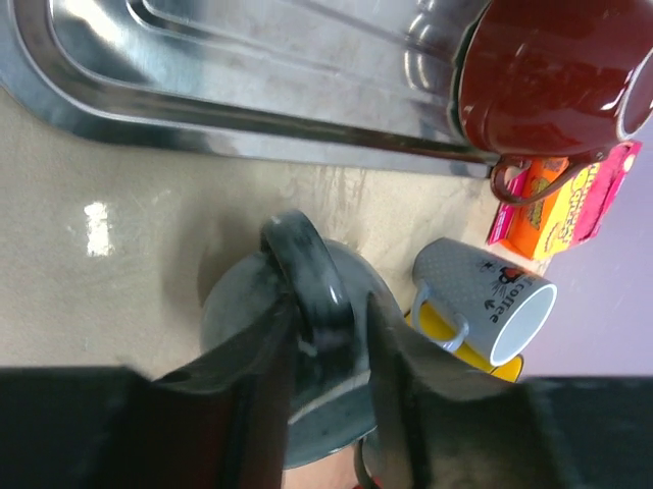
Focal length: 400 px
[request] Judged from the camera's view, is the sentence 'the speckled grey mug at (x=495, y=303) is not on the gripper's right' false or true?
[reply] false
[request] Would a person facing the camera need to reach to their right to get the red mug at (x=556, y=76)?
[reply] no
[request] To approach the red mug at (x=556, y=76), should a gripper at the image's centre head right or left in the picture?
[reply] right
